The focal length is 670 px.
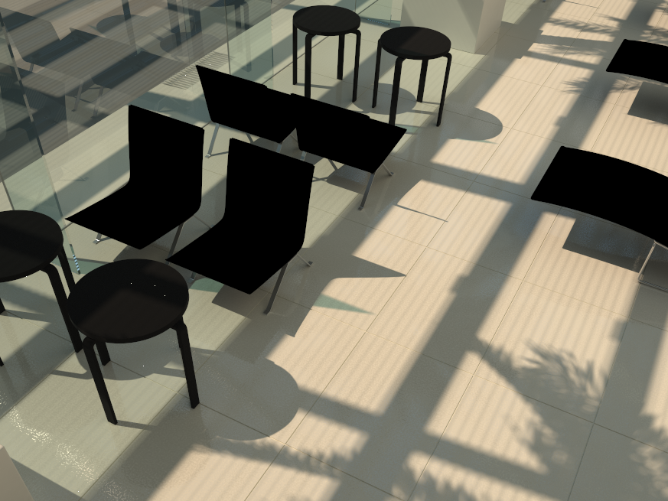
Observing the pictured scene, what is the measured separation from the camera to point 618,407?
4324 millimetres

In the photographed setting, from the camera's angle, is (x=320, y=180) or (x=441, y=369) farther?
(x=320, y=180)

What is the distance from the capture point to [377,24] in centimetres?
912

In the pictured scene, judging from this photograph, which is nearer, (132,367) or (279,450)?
(279,450)

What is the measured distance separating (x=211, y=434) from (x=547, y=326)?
2556 mm

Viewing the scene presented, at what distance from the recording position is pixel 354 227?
574cm

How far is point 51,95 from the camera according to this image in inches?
200

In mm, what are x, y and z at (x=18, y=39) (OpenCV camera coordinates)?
(-2104, -1387, 4712)

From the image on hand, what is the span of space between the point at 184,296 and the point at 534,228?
10.8ft

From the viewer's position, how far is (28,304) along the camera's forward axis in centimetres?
484

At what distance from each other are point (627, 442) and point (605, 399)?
1.14ft

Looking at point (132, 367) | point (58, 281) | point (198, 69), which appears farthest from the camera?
point (198, 69)

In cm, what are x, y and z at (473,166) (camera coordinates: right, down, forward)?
(133, -78, 657)

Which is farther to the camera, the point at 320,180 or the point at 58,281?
the point at 320,180

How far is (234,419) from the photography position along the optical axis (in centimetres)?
411

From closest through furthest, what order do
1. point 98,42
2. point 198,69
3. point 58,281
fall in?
point 58,281, point 98,42, point 198,69

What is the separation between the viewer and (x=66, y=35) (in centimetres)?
507

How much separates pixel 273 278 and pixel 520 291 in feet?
6.28

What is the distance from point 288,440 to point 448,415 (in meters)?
1.05

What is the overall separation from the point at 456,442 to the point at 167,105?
13.3 ft

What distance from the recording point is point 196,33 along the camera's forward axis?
21.0 feet

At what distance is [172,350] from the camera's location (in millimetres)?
4545

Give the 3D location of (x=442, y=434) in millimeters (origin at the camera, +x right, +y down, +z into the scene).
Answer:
(689, 1153, 4098)
